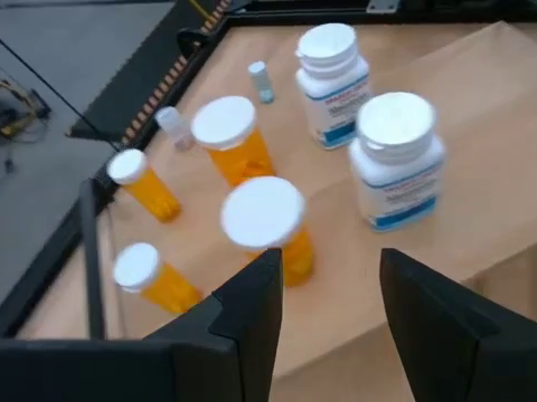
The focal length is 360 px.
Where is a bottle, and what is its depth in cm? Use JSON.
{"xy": [332, 73], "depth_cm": 23.9}
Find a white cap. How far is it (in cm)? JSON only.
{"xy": [265, 204], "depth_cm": 19.4}
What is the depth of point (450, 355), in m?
0.066
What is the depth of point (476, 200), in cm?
24.1
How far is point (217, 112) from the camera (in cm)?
24.8
